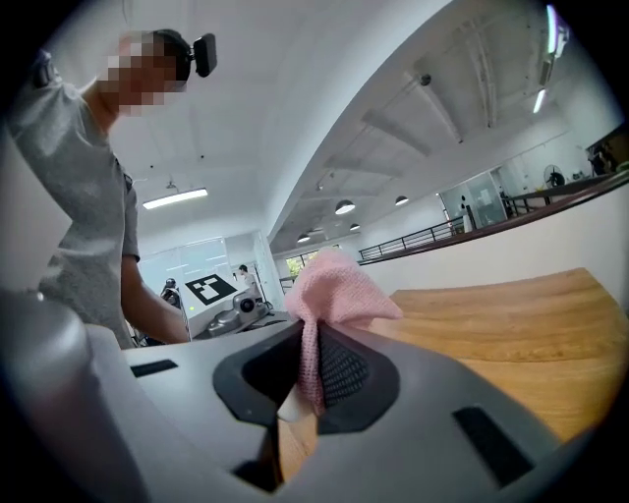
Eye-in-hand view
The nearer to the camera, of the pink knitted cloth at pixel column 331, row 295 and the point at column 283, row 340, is the point at column 283, row 340.
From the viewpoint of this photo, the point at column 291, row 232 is 578 centimeters away.
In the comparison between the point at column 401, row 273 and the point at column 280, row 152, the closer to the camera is the point at column 401, row 273.
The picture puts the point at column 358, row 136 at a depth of 285 centimeters.
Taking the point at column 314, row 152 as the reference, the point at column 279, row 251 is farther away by 410 centimeters.
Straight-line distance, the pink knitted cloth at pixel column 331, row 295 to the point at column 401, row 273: 93 centimeters.
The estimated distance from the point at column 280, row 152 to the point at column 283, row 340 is 258 centimeters.
